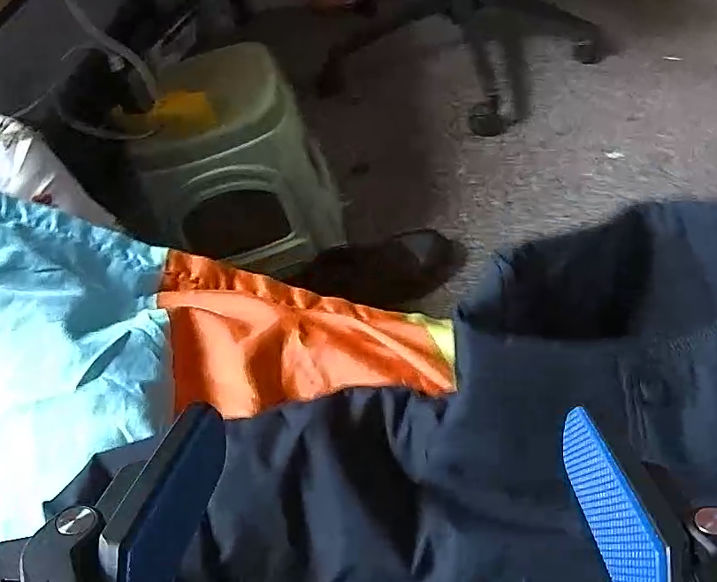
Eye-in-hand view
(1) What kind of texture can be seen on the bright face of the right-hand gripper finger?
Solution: It is covered in a fine grid of small ridges.
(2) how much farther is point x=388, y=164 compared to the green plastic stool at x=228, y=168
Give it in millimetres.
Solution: 352 mm
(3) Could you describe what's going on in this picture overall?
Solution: A two-fingered gripper is positioned over fabric in dark navy, light blue and bright orange. Behind the fabric, a pale plastic stool and the wheeled base of a chair stand on a greyish floor.
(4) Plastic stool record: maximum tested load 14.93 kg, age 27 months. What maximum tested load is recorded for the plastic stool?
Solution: The recorded maximum tested load for the plastic stool is 14.93 kg.
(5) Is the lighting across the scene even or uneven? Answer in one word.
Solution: Uneven
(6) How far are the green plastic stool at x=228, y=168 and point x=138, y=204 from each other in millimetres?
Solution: 138 mm
